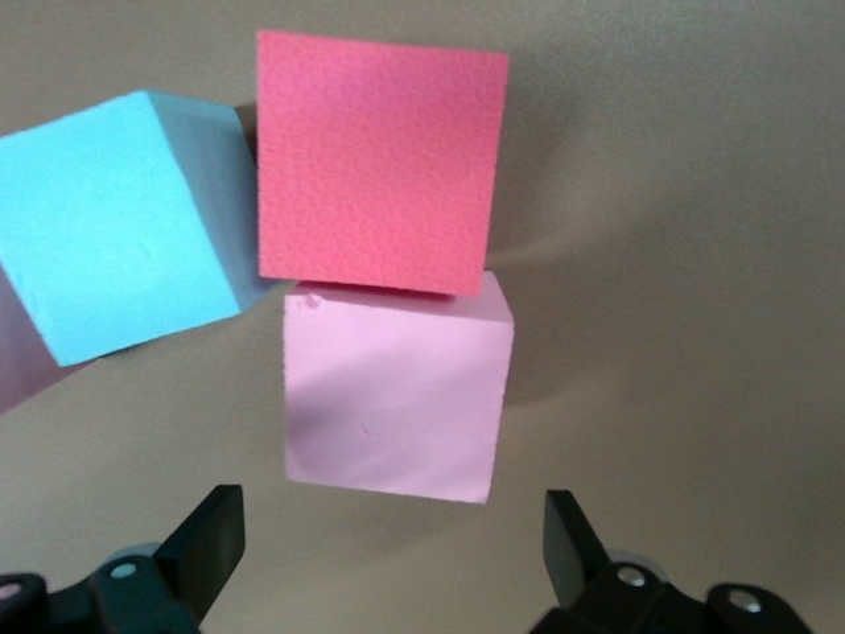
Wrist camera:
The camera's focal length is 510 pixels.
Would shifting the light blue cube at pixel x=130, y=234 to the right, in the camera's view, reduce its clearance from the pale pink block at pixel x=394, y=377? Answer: yes
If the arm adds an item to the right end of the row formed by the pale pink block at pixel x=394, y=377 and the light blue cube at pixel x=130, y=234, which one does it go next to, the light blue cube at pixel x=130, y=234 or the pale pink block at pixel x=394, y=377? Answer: the pale pink block
